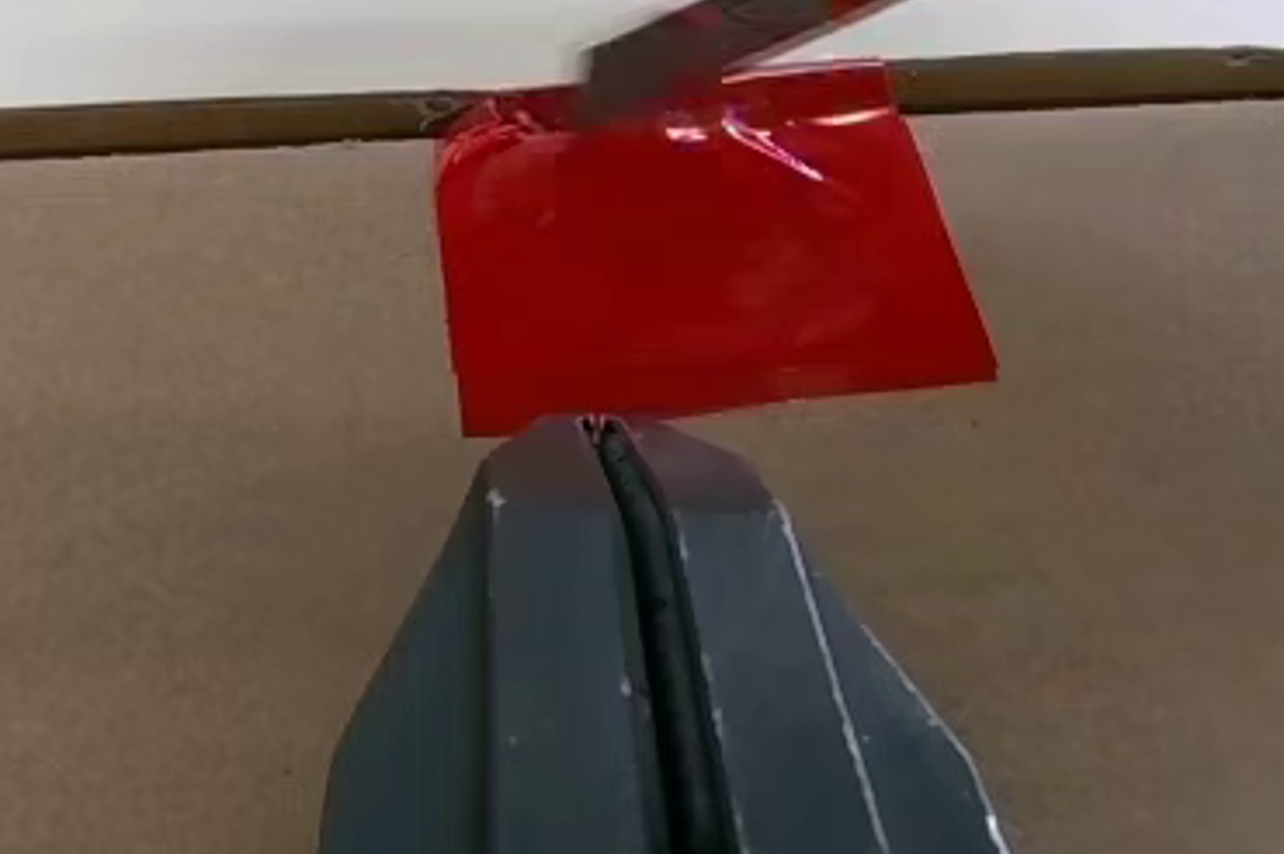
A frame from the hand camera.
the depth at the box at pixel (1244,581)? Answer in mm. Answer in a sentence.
Seen from the camera, the box at pixel (1244,581) lies at a depth of 106mm.
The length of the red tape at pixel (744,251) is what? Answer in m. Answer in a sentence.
The actual length of the red tape at pixel (744,251) is close to 0.05m.
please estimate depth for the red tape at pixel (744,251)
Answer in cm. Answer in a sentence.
The estimated depth of the red tape at pixel (744,251) from the camera is 12cm.
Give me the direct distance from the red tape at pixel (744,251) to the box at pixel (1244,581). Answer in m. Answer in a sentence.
The distance of the red tape at pixel (744,251) from the box at pixel (1244,581) is about 0.05m.
